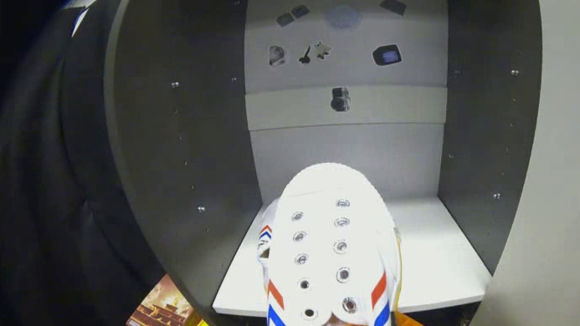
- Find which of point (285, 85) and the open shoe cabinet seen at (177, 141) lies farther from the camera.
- Point (285, 85).
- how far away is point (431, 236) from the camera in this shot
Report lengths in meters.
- About 0.335 meters.
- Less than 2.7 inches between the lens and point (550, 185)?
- No.
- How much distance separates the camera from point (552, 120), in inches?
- About 5.3 inches.
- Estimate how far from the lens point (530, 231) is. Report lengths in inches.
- About 6.2 inches.
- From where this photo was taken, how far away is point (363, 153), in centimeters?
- About 46.4 centimeters.
